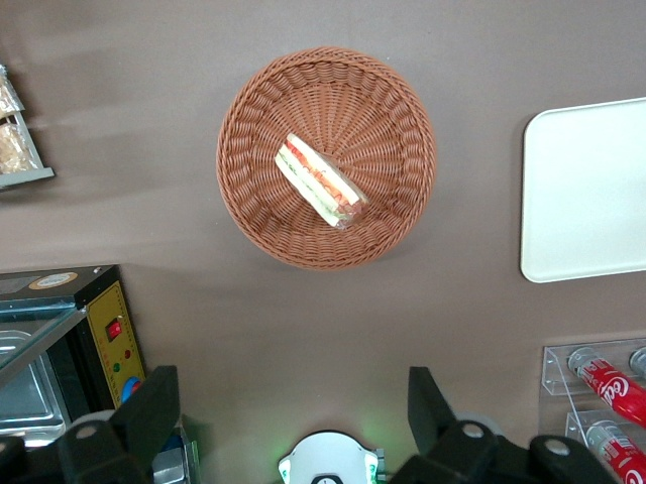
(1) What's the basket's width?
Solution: about 29.2 cm
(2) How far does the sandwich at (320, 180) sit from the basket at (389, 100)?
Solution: about 14.7 cm
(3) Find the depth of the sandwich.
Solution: about 48.5 cm
